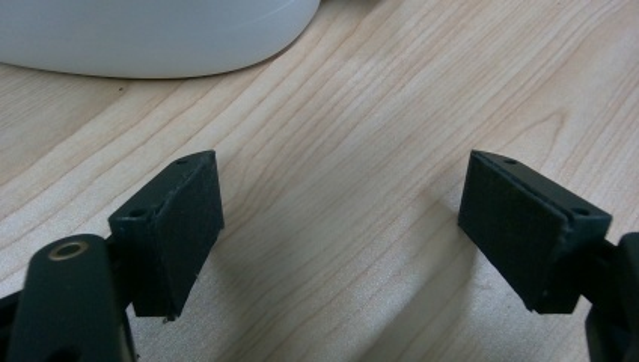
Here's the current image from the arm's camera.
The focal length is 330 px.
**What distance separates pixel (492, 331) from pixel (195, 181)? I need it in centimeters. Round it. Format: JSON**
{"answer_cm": 9}

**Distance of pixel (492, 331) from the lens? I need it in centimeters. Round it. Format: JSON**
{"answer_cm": 9}

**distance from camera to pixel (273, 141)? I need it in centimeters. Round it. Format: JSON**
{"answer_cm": 12}

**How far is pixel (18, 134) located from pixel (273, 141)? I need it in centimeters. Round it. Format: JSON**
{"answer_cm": 9}

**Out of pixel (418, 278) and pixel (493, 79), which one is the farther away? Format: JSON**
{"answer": "pixel (493, 79)"}

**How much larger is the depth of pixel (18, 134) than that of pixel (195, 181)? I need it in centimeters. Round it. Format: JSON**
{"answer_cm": 4}

